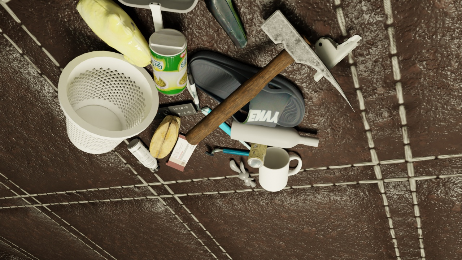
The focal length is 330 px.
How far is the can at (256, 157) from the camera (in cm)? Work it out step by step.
Edges: (259, 144), (254, 168)
Actual size across the view ≈ 5.8 cm
Size in the image = √((259 − 254)² + (168 − 144)²) = 25 px
Distance = focal length × actual size / size in the image = 330 × 5.8 / 25 = 76.6 cm
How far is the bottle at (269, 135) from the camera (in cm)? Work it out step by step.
Edges: (230, 130), (318, 142)
Actual size across the view ≈ 20.3 cm
Size in the image = √((318 − 230)² + (142 − 130)²) = 89 px
Distance = focal length × actual size / size in the image = 330 × 20.3 / 89 = 75.3 cm
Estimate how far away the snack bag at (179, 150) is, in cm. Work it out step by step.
Edges: (184, 136), (170, 166)
Actual size across the view ≈ 9.4 cm
Size in the image = √((184 − 170)² + (166 − 136)²) = 33 px
Distance = focal length × actual size / size in the image = 330 × 9.4 / 33 = 94.0 cm
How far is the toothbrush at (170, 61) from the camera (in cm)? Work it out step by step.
Edges: (167, 28), (168, 95)
Actual size across the view ≈ 14.1 cm
Size in the image = √((168 − 167)² + (95 − 28)²) = 67 px
Distance = focal length × actual size / size in the image = 330 × 14.1 / 67 = 69.4 cm
